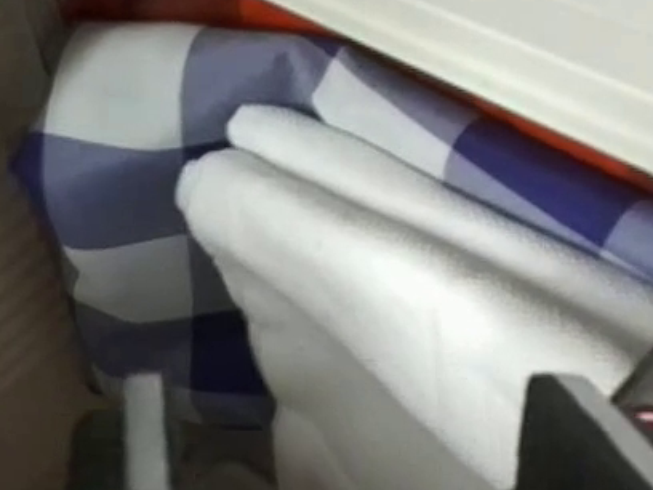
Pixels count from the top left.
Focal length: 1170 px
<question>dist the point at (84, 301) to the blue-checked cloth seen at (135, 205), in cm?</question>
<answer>6.0</answer>
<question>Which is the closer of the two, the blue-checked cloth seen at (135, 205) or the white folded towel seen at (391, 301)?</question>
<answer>white folded towel</answer>
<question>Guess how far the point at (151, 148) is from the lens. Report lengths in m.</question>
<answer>0.343</answer>
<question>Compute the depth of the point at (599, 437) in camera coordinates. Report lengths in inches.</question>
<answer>6.0</answer>
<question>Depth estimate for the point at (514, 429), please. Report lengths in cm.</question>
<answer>26.8</answer>
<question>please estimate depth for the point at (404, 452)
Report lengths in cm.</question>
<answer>33.9</answer>
